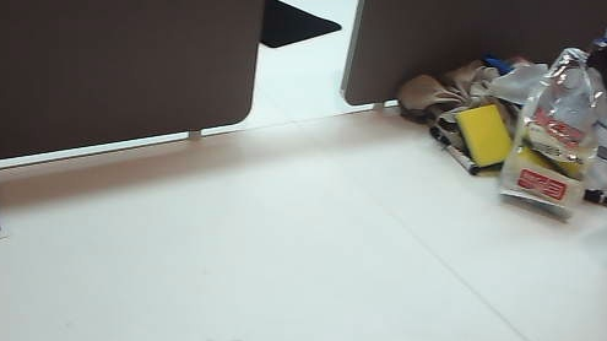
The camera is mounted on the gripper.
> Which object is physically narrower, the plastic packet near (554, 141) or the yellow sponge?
the yellow sponge
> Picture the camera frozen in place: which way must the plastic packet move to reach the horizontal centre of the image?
left
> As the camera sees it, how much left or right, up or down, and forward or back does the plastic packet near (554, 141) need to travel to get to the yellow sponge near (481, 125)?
85 mm to the left; 29 mm up; 86 mm forward
